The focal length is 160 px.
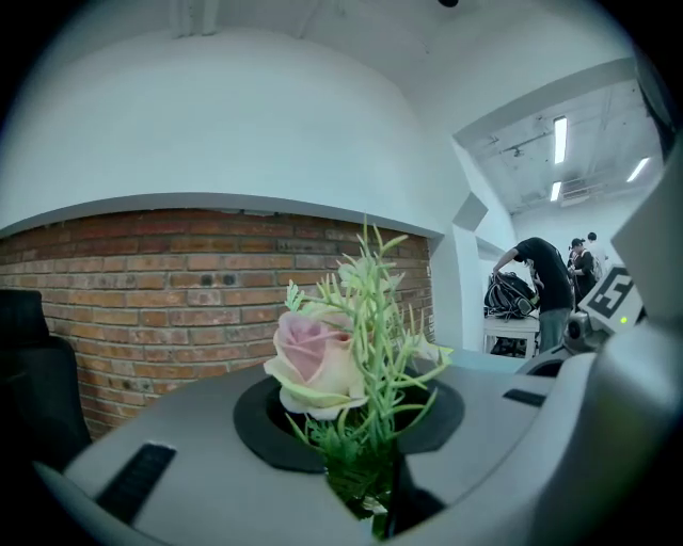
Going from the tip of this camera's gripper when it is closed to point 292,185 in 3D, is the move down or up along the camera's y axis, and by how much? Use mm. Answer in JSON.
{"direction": "up", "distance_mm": 318}

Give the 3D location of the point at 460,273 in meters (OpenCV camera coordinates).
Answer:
(0.666, 0.017, 0.812)

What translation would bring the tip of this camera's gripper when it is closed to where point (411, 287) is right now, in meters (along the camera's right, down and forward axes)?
(0.367, 0.041, 0.753)

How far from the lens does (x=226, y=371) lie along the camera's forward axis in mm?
405

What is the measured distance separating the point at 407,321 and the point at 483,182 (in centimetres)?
267.2

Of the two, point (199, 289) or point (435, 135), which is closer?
point (199, 289)

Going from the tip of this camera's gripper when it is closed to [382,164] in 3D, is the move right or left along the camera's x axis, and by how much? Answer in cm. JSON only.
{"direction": "right", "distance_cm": 17.1}

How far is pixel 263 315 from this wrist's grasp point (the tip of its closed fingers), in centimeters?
48.4

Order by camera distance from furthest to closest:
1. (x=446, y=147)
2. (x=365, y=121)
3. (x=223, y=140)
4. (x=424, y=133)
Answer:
(x=424, y=133), (x=446, y=147), (x=365, y=121), (x=223, y=140)

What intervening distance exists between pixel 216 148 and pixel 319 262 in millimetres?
525

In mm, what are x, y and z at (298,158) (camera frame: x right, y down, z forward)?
(-155, -378, 467)

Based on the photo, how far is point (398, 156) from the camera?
74.8 cm

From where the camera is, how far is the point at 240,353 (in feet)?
1.439

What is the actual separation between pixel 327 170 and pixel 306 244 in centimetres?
28.4

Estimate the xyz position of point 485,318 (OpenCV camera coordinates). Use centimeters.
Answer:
(121.4, 41.3, 110.5)

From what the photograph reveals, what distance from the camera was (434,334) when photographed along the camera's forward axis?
930 millimetres

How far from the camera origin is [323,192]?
0.502 m

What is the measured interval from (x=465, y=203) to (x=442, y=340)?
2.759 ft

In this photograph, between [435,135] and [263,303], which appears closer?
[263,303]

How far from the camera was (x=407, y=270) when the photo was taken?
85.8 centimetres

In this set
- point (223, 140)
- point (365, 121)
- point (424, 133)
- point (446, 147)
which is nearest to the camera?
point (223, 140)

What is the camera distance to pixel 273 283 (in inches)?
20.65

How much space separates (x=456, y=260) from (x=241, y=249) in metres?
1.045

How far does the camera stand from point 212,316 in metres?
0.414

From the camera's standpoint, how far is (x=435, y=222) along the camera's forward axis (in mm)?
834

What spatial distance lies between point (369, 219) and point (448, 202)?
599 millimetres
